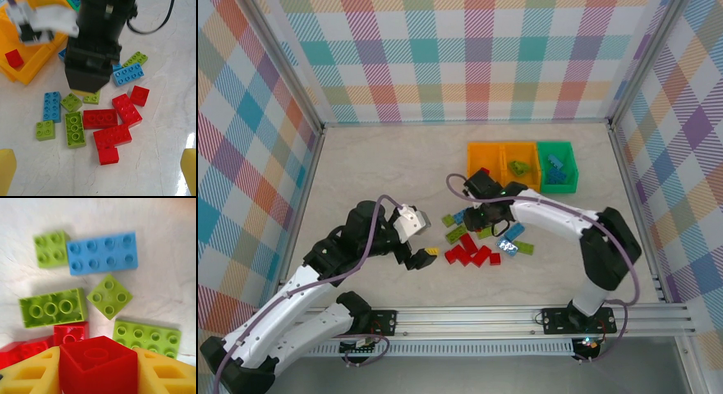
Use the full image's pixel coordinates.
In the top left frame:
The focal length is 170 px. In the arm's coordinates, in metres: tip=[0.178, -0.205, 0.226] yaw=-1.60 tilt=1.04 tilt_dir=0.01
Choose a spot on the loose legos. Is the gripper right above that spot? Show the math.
Loose legos: pixel (99, 118)
Spot straight below the gripper: (106, 188)
Gap right in the picture ≈ -0.008 m
Gap up in the picture ≈ 0.114 m
Picture right, in the arm's axes = (cos(yaw), sin(yaw)) = (cos(-1.60), sin(-1.60)) = (-0.029, -1.000)
Picture up, in the arm's axes = (-sin(yaw), cos(yaw)) = (1.000, -0.029)
Move = gap right · picture right + gap up · picture up = -0.008 · (-0.029, -1.000) + 0.114 · (1.000, -0.029) = (0.114, 0.005) m
Target = tip + move = (0.178, -0.205) + (0.114, 0.005) = (0.292, -0.200) m
Distance to move = √(0.114² + 0.005²) = 0.114 m
Lined up (within 0.02 m)? 0.114 ≥ 0.02, so no
